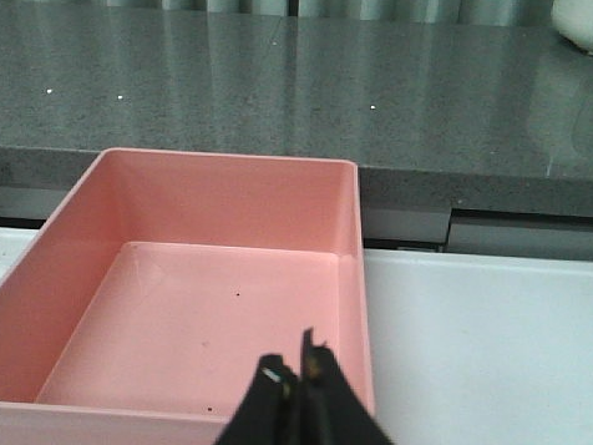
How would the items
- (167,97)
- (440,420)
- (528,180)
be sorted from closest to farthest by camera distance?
1. (440,420)
2. (528,180)
3. (167,97)

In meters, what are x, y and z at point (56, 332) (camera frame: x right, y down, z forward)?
(-0.184, 0.084, 0.468)

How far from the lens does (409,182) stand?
1.946 ft

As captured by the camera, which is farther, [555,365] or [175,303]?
[175,303]

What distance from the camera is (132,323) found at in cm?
51.1

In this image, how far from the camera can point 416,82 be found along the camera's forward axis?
81.4 cm

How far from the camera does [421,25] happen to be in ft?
3.534

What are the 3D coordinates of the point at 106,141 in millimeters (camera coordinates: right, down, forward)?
(-189, -80, 610)

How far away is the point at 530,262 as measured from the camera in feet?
2.031

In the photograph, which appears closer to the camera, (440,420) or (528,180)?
(440,420)

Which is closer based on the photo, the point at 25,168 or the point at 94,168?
the point at 94,168

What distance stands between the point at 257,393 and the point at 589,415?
1.416 ft

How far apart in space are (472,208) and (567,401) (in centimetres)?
20.6

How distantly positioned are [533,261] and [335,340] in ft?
0.801

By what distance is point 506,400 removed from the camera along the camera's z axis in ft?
1.506

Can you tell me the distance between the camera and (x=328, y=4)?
111.9cm

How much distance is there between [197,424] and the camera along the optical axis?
12.08 inches

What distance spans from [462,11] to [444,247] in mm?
657

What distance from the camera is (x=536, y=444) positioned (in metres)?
0.426

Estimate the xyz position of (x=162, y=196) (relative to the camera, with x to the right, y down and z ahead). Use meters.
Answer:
(-0.129, -0.025, 0.589)

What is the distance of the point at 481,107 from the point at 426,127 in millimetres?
105

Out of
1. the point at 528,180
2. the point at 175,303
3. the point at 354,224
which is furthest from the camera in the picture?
the point at 528,180

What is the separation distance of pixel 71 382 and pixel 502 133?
0.495 meters
